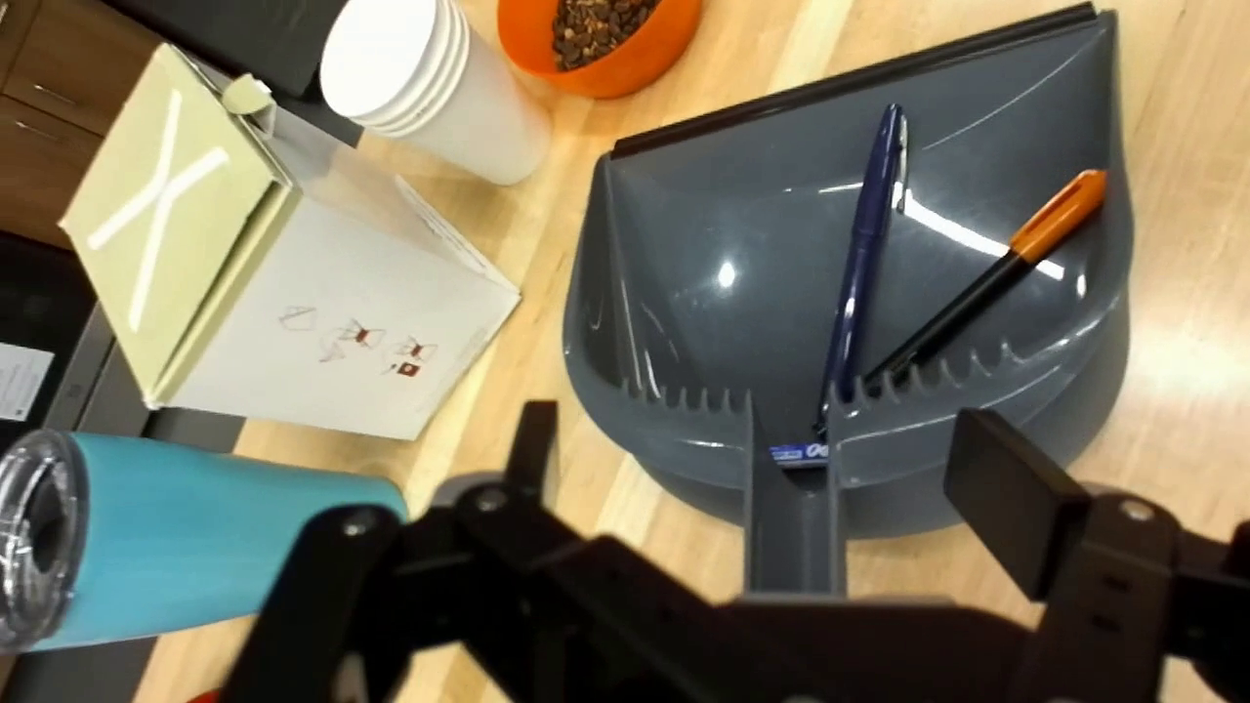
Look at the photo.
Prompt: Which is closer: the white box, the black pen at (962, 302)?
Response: black pen

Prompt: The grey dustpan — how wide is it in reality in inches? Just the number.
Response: 7.6

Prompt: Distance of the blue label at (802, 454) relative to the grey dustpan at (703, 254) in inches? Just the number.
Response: 4.6

